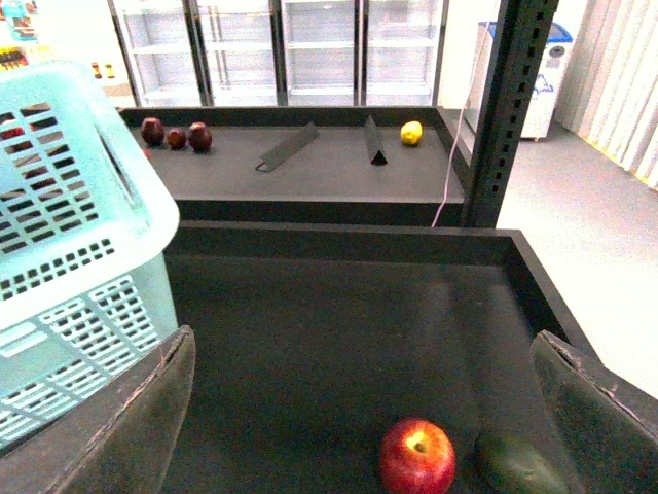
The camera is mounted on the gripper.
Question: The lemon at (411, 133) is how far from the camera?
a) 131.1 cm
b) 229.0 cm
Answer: a

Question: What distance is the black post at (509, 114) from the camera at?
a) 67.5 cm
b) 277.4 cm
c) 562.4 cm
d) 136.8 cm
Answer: a

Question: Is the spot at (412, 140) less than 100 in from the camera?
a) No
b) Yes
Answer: b

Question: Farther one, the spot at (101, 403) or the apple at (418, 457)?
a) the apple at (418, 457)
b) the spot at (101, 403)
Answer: a

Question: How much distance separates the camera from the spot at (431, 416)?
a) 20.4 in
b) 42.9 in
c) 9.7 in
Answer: a

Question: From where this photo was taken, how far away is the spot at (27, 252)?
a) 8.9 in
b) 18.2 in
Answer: b

